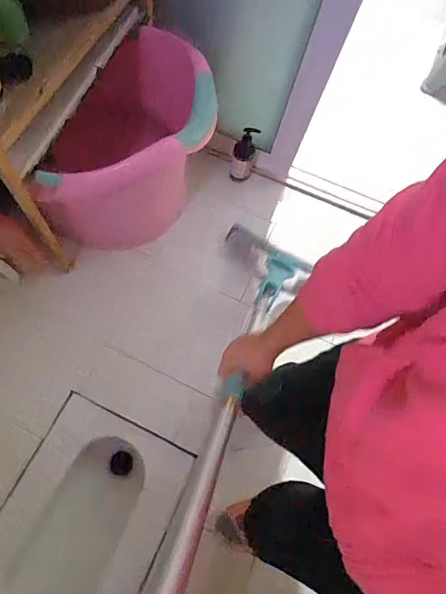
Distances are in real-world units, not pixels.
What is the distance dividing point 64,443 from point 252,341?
0.863m

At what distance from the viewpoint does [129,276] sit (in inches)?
56.25

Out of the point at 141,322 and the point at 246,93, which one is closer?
the point at 246,93

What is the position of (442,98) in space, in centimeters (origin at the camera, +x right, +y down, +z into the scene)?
(86.8, -79.4, 174.8)

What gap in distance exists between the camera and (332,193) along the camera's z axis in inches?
58.13

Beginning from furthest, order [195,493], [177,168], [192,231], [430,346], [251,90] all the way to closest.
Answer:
[192,231], [177,168], [195,493], [251,90], [430,346]

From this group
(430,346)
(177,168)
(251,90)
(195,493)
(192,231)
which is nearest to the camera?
(430,346)

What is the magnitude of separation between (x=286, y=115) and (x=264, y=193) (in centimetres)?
32.0

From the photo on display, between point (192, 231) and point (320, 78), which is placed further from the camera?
point (192, 231)

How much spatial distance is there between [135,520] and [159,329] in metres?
0.618

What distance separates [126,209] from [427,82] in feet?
4.128

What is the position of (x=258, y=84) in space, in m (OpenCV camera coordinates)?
(0.082, -0.516, 1.022)

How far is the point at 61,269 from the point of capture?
4.258ft

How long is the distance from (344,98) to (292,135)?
17.6 centimetres

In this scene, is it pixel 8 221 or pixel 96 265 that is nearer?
pixel 8 221

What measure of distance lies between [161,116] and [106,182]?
0.364 m

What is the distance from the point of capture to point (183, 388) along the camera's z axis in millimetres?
1232

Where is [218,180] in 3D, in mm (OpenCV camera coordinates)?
(-20, -391, 1410)

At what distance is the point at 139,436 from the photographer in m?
1.193

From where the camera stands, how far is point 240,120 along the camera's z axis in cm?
119.2

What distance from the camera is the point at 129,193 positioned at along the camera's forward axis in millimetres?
1354

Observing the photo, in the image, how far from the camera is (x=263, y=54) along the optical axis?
0.875 meters

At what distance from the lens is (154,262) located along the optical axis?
1404mm
